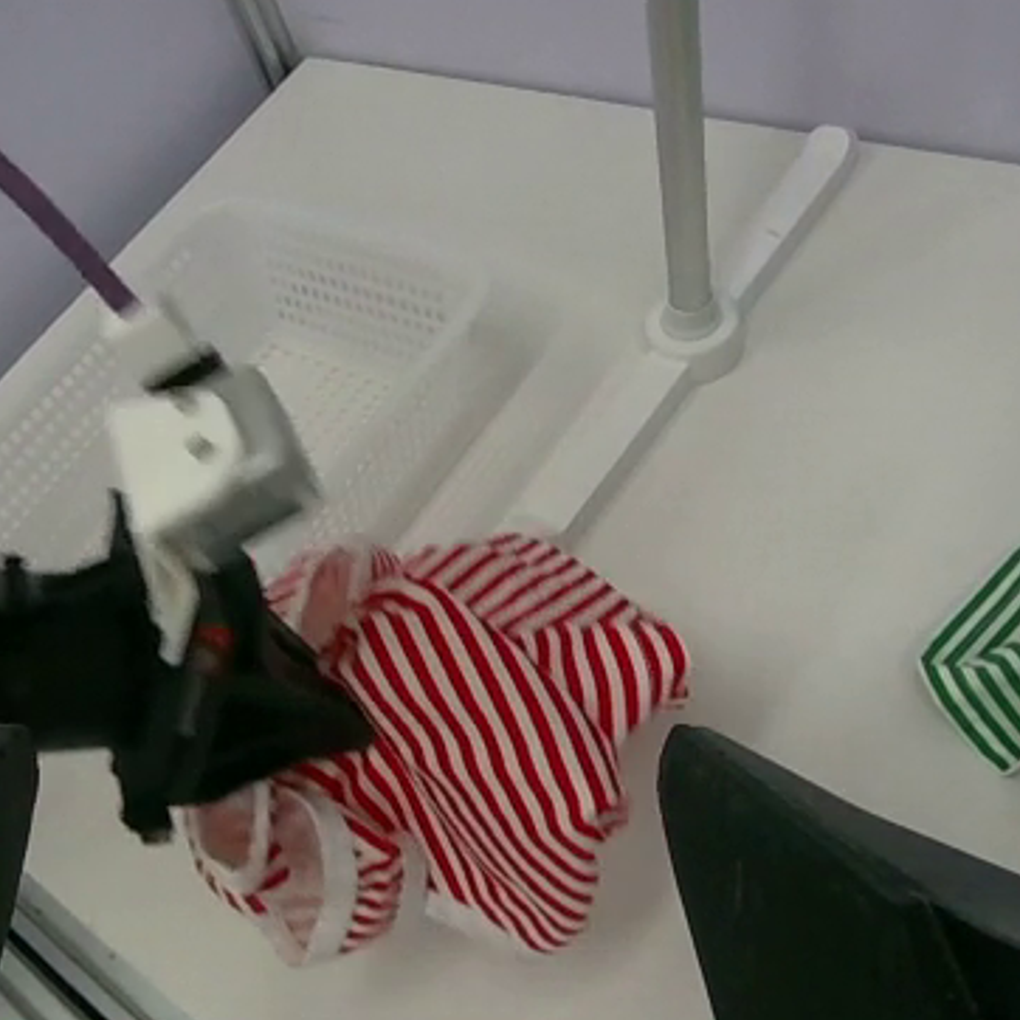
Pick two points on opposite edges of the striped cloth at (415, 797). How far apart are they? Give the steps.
Physical size ≈ 18.3 cm
Opposite edges: (357, 948), (515, 538)
Apparent size = √((515 − 357)² + (948 − 538)²) = 439 px
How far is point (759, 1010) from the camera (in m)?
0.115
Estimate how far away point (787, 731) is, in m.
0.546
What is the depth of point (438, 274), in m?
0.665
